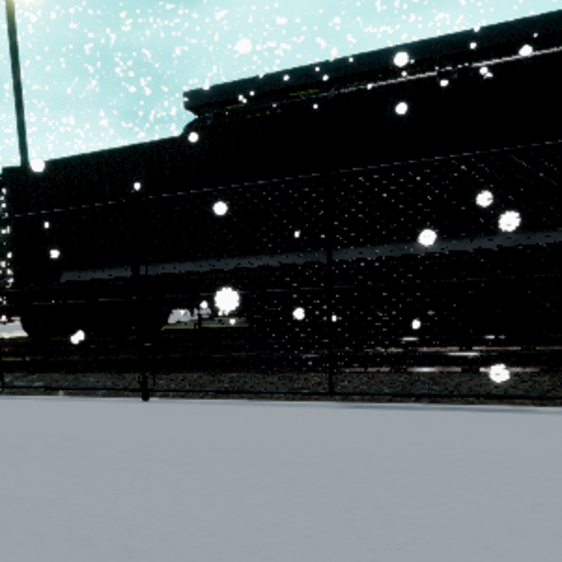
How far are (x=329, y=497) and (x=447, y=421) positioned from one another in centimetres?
192

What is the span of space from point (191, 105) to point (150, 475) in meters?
28.4

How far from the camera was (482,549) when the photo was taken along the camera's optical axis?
2.99 m

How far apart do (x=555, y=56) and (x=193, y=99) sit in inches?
580

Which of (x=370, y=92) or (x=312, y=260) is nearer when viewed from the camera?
(x=312, y=260)

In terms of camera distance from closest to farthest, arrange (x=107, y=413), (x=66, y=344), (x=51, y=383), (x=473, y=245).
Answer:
(x=107, y=413) → (x=51, y=383) → (x=473, y=245) → (x=66, y=344)

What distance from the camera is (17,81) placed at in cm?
1695

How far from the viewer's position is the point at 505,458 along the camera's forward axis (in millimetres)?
3921

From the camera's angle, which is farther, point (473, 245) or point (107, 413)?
point (473, 245)

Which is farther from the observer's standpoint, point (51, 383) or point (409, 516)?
point (51, 383)

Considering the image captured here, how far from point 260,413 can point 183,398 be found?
1192 mm

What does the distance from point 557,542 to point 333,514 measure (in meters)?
1.09

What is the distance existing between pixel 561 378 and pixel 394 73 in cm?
2473

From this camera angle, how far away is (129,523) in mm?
3390

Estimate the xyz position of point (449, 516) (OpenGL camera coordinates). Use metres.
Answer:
(0.90, -1.29, -3.24)

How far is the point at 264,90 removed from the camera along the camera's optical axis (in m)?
29.5

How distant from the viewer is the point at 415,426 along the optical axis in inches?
195

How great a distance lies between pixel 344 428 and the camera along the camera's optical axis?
4899 mm

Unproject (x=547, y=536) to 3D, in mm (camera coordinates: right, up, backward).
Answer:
(1319, -1300, -3067)

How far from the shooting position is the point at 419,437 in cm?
450

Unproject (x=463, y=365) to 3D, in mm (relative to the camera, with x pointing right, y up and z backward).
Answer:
(1915, -970, -6811)

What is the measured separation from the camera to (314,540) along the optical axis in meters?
3.13

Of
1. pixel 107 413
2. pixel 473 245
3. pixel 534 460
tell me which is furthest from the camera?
pixel 473 245
